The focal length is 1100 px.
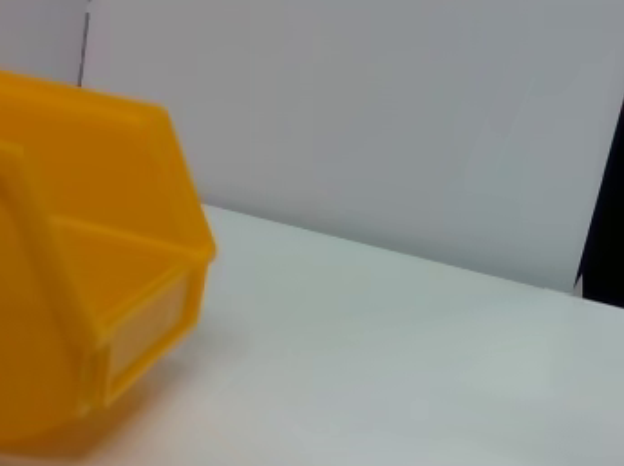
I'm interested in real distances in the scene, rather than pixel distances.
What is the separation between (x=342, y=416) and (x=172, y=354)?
0.304 ft

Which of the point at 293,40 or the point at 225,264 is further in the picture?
the point at 293,40

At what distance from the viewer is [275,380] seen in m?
0.53

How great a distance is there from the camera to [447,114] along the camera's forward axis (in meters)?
0.80

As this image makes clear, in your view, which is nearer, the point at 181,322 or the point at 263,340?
the point at 181,322

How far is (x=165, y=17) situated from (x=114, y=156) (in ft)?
1.20

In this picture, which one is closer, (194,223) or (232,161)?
(194,223)

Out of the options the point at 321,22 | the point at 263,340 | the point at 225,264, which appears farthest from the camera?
the point at 321,22

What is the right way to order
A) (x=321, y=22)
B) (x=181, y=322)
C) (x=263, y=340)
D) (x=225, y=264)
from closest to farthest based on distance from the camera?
(x=181, y=322), (x=263, y=340), (x=225, y=264), (x=321, y=22)

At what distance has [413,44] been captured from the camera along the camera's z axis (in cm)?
79.5

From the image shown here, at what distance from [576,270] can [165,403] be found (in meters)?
0.42

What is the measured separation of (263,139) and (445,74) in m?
0.15

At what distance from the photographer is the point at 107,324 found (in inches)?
15.49

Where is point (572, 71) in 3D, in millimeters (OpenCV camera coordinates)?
(181, -112, 774)

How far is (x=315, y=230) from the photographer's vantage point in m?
0.85

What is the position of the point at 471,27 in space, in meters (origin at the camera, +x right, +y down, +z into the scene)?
(0.112, -0.144, 0.782)

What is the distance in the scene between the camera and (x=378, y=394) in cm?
53.9

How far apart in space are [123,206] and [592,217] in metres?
0.41

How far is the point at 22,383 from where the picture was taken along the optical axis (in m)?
0.39

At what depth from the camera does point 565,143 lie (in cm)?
78.7

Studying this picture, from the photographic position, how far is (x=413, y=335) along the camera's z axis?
632 millimetres

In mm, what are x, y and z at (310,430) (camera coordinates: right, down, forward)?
(-1, 88, 483)

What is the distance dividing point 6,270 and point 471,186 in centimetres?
48.7
